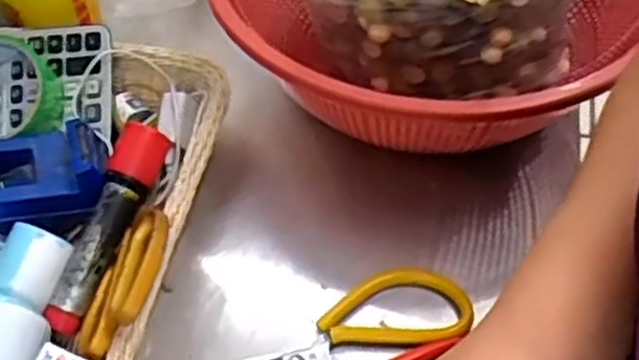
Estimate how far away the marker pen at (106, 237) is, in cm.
54.9
